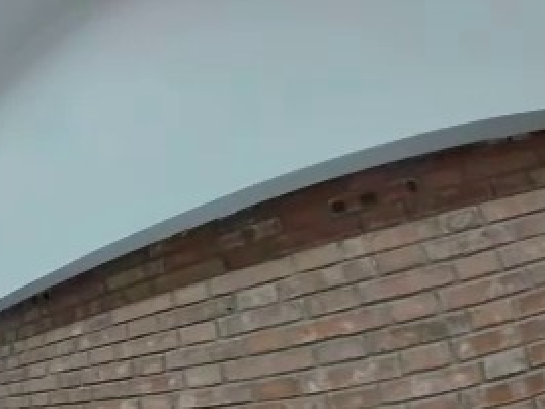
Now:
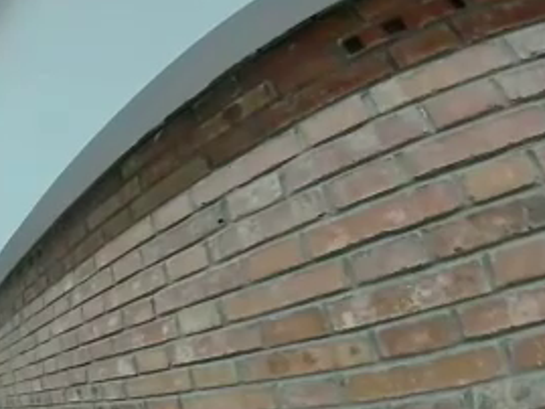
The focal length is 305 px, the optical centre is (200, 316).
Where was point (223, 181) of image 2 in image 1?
[234, 281]
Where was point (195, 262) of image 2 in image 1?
[205, 334]
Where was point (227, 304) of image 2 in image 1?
[228, 368]
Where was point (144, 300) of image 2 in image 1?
[156, 356]
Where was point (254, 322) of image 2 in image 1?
[246, 383]
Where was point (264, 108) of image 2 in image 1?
[271, 237]
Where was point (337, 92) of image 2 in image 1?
[322, 238]
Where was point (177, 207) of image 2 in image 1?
[195, 291]
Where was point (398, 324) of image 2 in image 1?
[343, 392]
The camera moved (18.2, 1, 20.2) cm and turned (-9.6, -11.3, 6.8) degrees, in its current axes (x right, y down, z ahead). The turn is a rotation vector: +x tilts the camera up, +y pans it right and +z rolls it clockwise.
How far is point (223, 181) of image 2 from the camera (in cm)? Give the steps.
Match in image 1: (234, 281)
Lens distortion: too large to triangulate
Depth ≈ 54.0 cm
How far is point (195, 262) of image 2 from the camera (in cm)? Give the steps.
Match in image 1: (205, 334)
Lens distortion: small
Corrected for the turn = (205, 334) rotated by (9.6, 11.3, -6.8) degrees = (265, 278)
Disparity in x = 265 - 195 = 70 px
Pixels from centre = 265 - 200 = 65 px
Depth = (focal length × move right - pixels from centre × move ahead) / disparity = (305 × 18.2 - 65 × 20.2) / 70 = (5551 - 1313) / 70 = 4238 / 70 = 60.5 cm
